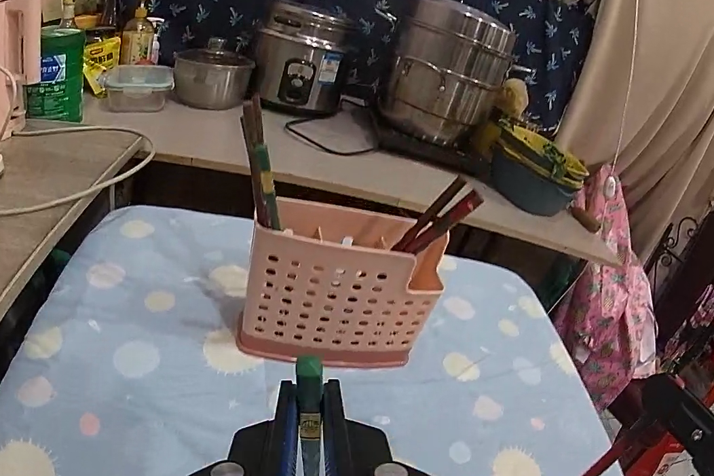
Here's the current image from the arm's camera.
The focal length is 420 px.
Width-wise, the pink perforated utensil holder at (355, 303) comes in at 18.0 cm.
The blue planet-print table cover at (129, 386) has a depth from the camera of 34.9 cm.
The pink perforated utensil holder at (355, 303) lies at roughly 37.8 cm from the camera.
